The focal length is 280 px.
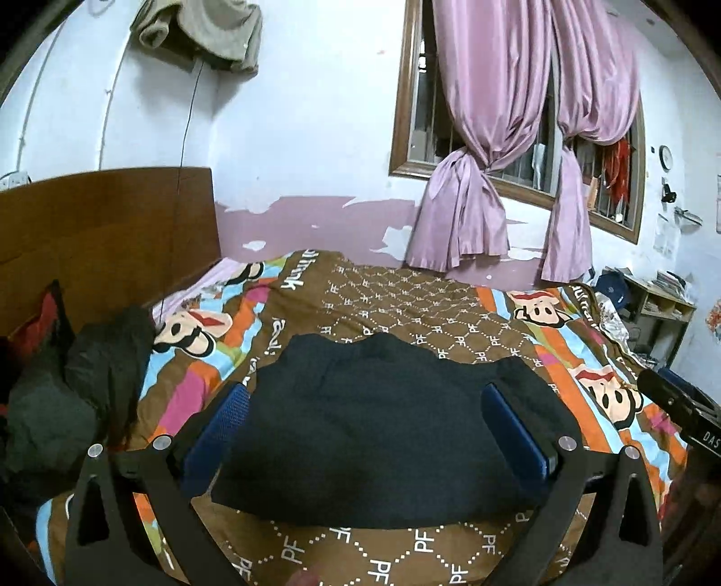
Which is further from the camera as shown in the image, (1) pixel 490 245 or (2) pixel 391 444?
(1) pixel 490 245

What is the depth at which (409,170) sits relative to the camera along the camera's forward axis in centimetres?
114.3

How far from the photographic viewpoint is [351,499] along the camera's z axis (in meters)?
0.238

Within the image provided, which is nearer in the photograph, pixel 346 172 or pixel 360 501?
pixel 360 501

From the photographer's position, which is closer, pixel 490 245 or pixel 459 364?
pixel 459 364

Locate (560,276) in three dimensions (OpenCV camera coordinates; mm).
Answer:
(1071, -152, 1202)

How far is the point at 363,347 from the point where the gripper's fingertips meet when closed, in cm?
29.6

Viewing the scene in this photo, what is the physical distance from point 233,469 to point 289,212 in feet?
3.932

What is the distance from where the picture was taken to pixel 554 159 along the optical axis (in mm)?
1063

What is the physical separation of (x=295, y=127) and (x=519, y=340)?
125.7cm

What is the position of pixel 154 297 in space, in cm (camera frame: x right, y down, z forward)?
(-74.6, -2.4, 79.0)

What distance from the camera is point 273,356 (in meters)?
0.580

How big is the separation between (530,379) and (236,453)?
19.07 inches

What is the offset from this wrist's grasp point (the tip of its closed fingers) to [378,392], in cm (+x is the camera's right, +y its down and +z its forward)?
(2.2, 7.6, 20.3)

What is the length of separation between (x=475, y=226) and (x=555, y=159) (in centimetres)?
68.3

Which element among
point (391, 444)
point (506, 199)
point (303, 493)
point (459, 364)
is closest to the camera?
point (303, 493)

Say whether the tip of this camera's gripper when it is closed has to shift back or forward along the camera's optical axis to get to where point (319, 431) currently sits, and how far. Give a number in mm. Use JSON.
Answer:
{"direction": "forward", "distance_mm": 161}

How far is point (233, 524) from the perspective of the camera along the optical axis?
0.232 meters

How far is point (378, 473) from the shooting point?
0.840 feet

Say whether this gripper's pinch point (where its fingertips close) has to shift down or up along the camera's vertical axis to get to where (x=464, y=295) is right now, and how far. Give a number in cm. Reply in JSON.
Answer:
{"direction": "up", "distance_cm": 6.7}

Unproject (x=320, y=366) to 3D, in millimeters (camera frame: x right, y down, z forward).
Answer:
(-57, 87, 375)

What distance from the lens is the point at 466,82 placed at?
90.1 cm

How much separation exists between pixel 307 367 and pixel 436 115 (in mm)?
1310

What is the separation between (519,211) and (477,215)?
0.284 meters

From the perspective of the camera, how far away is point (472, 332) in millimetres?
715

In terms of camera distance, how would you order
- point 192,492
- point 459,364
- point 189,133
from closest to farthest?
point 192,492, point 459,364, point 189,133

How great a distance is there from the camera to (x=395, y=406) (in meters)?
0.320
